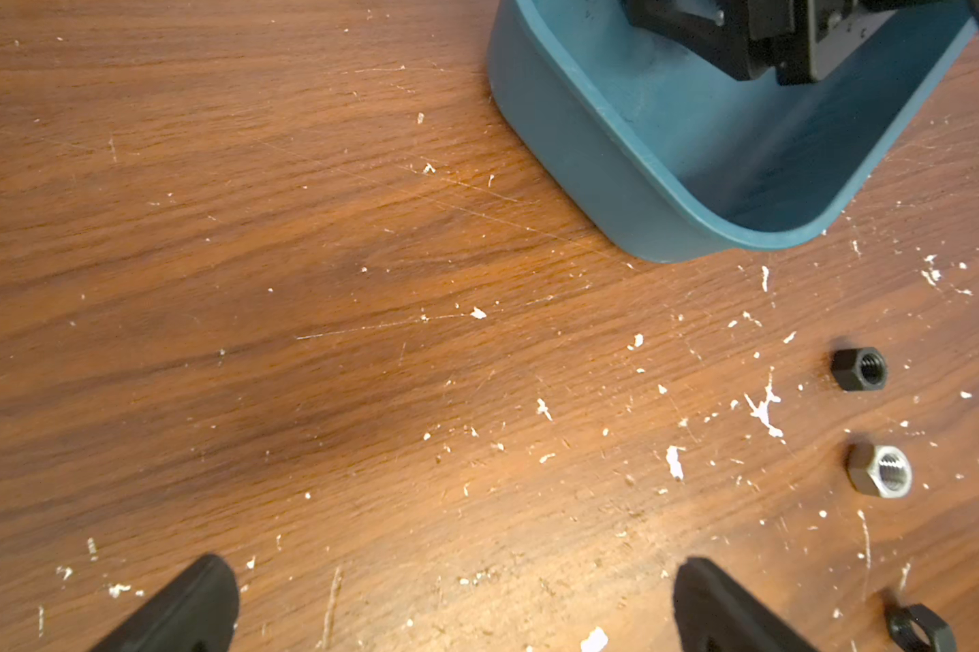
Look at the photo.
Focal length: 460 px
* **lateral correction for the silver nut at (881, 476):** right
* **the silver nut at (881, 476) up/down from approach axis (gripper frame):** down by 4 in
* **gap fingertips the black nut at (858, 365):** 10 in
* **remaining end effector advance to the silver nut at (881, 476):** 4 in
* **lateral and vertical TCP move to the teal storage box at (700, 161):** right by 5 in, then up by 2 in
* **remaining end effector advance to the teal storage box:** 7 in
